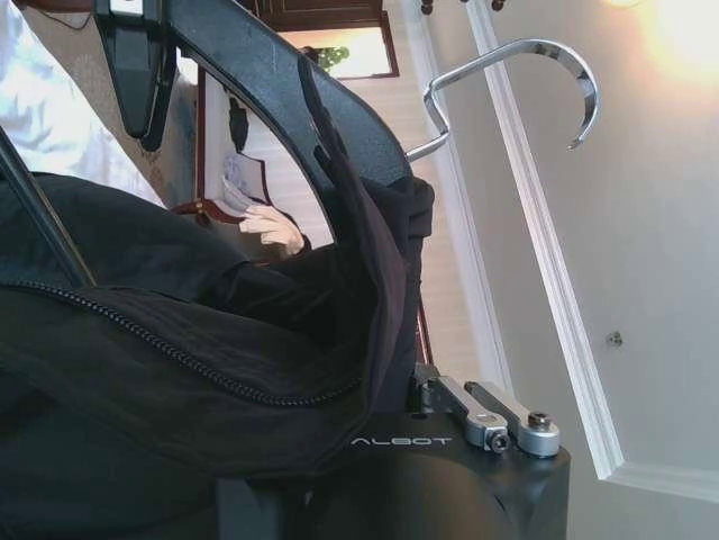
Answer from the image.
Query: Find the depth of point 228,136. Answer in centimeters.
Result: Around 388.4 cm.
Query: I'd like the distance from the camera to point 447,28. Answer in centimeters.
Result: Around 420.6 cm.
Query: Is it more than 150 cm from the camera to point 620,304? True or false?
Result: True.
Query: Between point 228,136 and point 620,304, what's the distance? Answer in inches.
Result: Around 129.0 in.
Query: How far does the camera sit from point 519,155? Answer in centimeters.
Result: Around 320.1 cm.
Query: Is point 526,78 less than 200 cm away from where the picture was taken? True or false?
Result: False.
